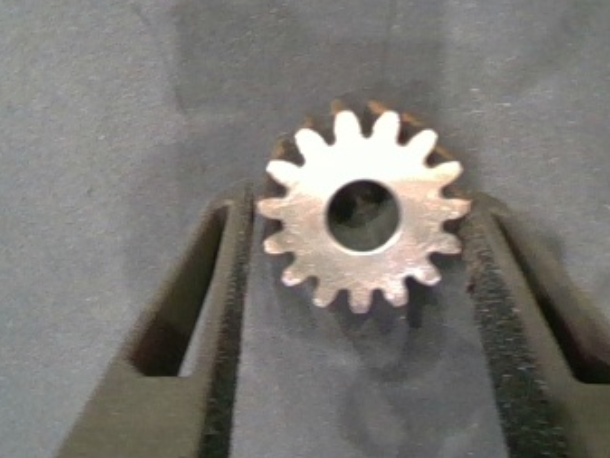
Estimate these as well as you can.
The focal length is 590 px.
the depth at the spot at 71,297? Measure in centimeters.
about 15.0 cm
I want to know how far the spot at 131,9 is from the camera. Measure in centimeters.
about 12.8 cm
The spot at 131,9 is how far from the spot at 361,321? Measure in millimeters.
about 93 mm
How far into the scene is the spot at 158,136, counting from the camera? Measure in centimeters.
about 13.7 cm
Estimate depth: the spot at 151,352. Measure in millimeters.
about 82 mm
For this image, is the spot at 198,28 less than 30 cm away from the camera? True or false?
true
